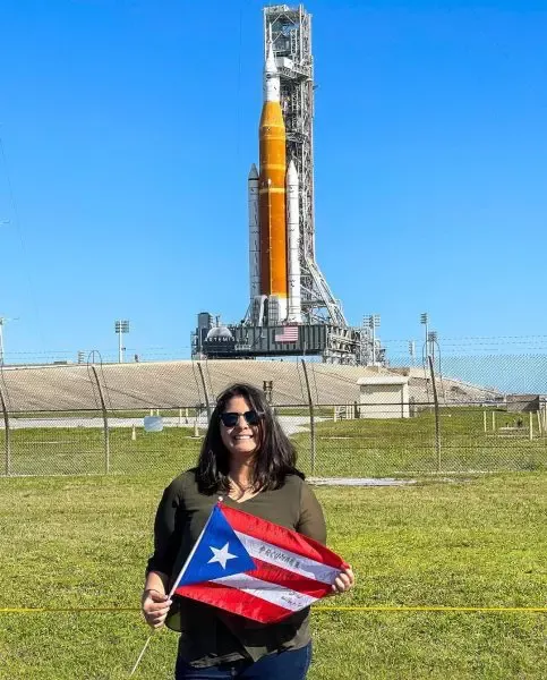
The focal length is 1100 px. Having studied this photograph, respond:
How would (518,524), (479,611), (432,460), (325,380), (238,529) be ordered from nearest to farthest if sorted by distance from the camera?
(238,529) → (479,611) → (518,524) → (432,460) → (325,380)

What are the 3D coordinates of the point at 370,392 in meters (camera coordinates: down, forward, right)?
(2.18, 45.66, 4.04)

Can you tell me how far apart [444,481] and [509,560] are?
834cm

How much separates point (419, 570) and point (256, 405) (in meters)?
6.05

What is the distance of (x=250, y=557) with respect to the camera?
14.7 ft

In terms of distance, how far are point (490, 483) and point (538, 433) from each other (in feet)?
49.9

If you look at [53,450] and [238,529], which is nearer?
[238,529]

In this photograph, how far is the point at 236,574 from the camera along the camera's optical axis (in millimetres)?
4461

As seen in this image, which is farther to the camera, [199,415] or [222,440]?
[199,415]

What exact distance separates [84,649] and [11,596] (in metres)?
2.00

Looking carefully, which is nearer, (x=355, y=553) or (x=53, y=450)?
(x=355, y=553)

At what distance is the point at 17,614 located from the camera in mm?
8578

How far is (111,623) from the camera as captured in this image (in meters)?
8.24

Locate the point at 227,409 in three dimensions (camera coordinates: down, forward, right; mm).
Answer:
(282, 4465, -188)

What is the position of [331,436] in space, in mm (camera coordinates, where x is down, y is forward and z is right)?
(2894, 32906, 1726)

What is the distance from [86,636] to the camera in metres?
7.89

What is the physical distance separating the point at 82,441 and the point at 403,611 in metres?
24.2

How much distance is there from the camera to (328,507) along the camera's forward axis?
15266 mm

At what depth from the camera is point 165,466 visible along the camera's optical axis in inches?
907

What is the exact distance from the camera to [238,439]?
4.44 metres

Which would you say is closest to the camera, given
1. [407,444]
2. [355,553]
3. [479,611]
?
[479,611]

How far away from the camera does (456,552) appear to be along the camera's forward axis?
36.4 feet

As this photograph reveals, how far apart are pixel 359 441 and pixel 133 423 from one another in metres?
12.5
